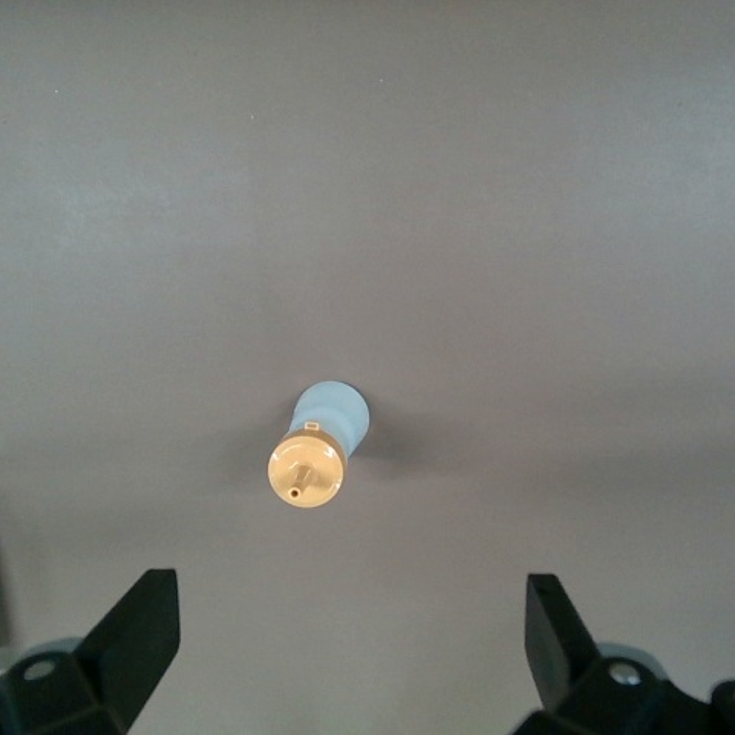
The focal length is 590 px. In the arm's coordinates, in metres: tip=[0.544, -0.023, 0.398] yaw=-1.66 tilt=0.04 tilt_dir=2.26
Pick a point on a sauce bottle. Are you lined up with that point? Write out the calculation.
Sauce bottle: at (316, 449)
Spot straight below the gripper: (391, 372)
Offset right in the image: about -0.049 m
Offset up in the image: about -0.029 m
Image right, in the arm's axes = (cos(yaw), sin(yaw)) = (cos(-1.66), sin(-1.66)) = (-0.089, -0.996)
Image up, in the arm's axes = (-sin(yaw), cos(yaw)) = (0.996, -0.089)
Move = offset right * image right + offset up * image up = -0.049 * (-0.089, -0.996) + (-0.029) * (0.996, -0.089) = (-0.025, 0.051) m
Goal = tip + move = (0.544, -0.023) + (-0.025, 0.051) = (0.519, 0.028) m
Length of the move = sqrt((-0.025)^2 + 0.051^2) = 0.057 m
Lined up (within 0.02 m)? 0.057 >= 0.02, so no
